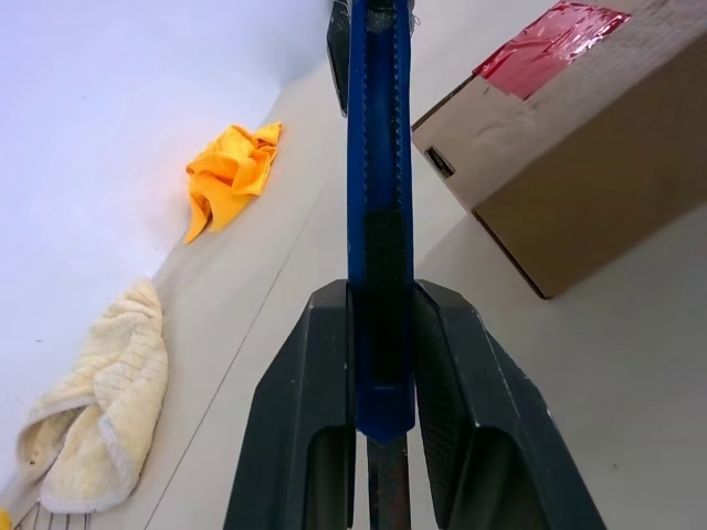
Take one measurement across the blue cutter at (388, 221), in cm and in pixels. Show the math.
Real span ~ 1.4 cm
Edges: (347, 221), (412, 221)
Apparent span = 412 - 347 = 65 px
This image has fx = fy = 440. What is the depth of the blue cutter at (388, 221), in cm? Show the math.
Distance = focal length * real span / apparent span = 440 * 1.4 / 65 = 9.5 cm
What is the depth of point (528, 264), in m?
0.169
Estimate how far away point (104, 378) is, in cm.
37.7
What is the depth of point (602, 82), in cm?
14.2
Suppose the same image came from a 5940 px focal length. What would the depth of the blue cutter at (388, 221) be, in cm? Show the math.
Distance = focal length * real span / apparent span = 5940 * 1.4 / 65 = 127.9 cm
